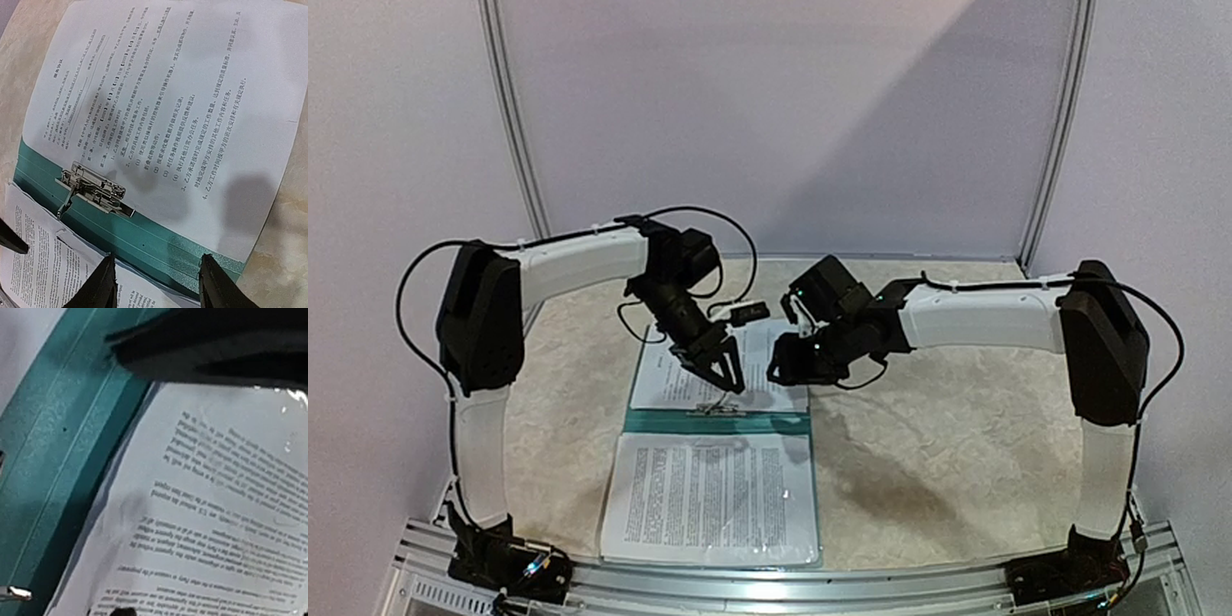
**What's the depth of the green strip at (54, 436) in this frame? Measure in m.**
0.176

**What's the depth of the point at (67, 358) in this frame? Measure in m.**
0.170

**What's the depth of the point at (101, 549) in this frame? Measure in m.**
0.189

**What's the depth of the point at (205, 610) in this frame? Measure in m.**
0.246

**What's the depth of the point at (8, 556) in this frame? Measure in m.**
0.178

**What's the depth of the point at (98, 503) in this frame? Measure in m.**
0.184

**How far is the point at (272, 321) away from the green strip at (54, 436)? Measure in m.**
0.133

